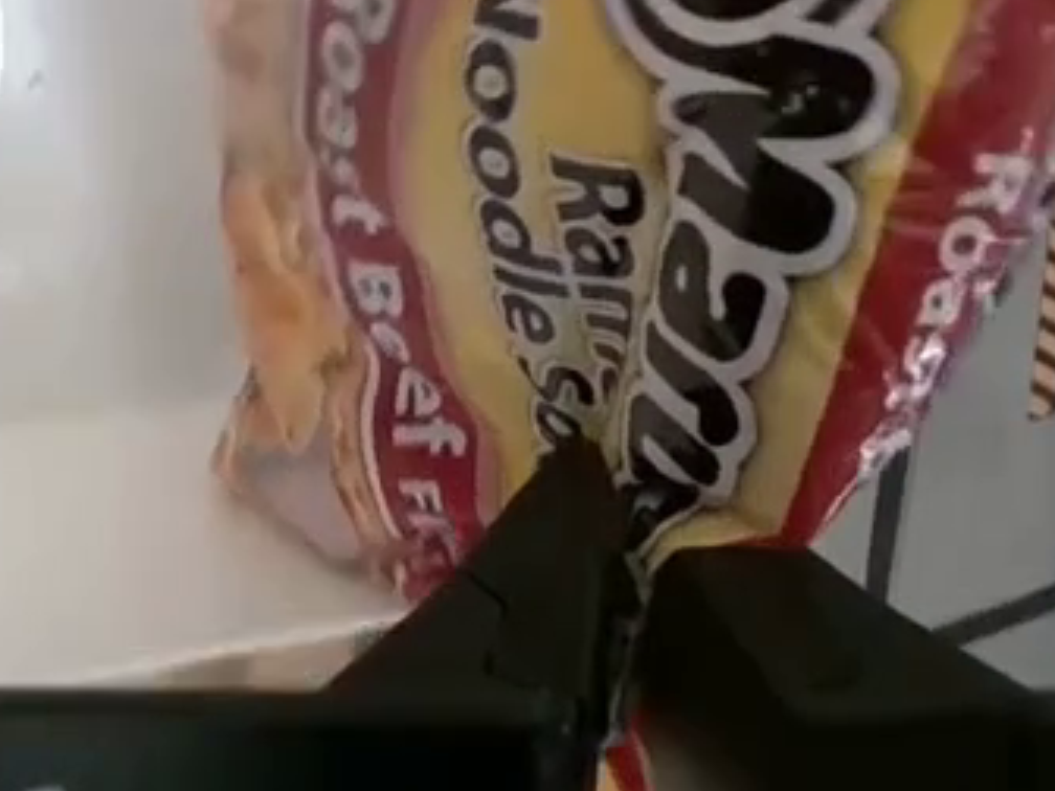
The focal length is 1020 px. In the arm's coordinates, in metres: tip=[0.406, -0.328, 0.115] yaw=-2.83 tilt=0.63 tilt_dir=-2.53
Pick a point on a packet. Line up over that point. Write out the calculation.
Packet: pixel (670, 4)
Where the gripper would land: (266, 333)
Error right in the image ≈ -0.014 m (measured in the arm's xy plane; from this camera angle, the point appears right of the landing spot)
Error up in the image ≈ 0.047 m
Image right, in the arm's axes = (cos(yaw), sin(yaw)) = (cos(-2.83), sin(-2.83)) = (-0.952, -0.307)
Image up, in the arm's axes = (-sin(yaw), cos(yaw)) = (0.307, -0.952)
Move = error right × image right + error up × image up = -0.014 × (-0.952, -0.307) + 0.047 × (0.307, -0.952) = (0.028, -0.040) m
Goal = tip + move = (0.406, -0.328) + (0.028, -0.040) = (0.434, -0.368) m
Length of the move = √(0.028² + (-0.040)²) = 0.049 m
Lined up to begin with (within 0.02 m)? 0.049 ≥ 0.02, so no
